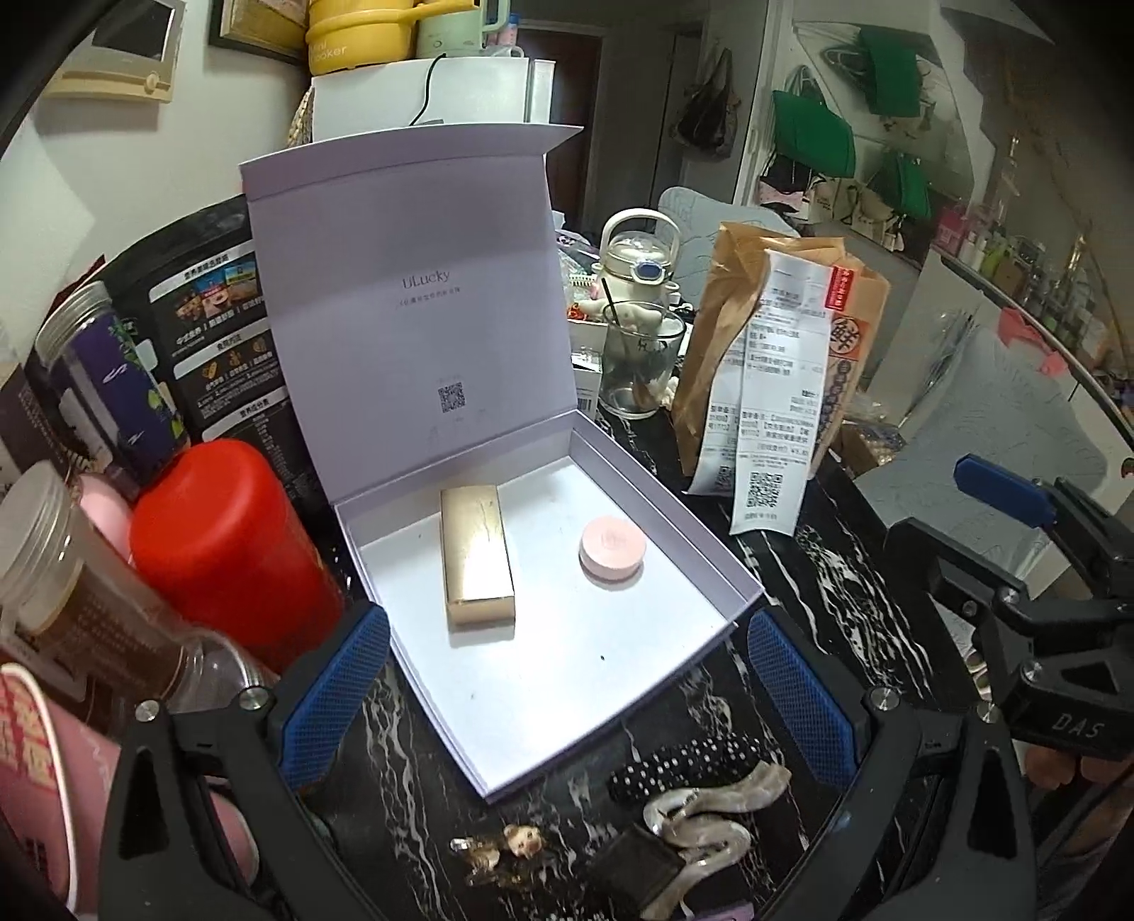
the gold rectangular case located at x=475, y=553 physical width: 4 centimetres
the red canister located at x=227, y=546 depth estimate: 15 centimetres
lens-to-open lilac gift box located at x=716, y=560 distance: 30 centimetres
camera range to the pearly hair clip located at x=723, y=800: 19 centimetres
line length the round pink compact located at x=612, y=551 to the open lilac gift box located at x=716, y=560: 8 centimetres
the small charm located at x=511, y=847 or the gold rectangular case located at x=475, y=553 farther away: the gold rectangular case
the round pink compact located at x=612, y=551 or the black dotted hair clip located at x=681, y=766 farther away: the round pink compact
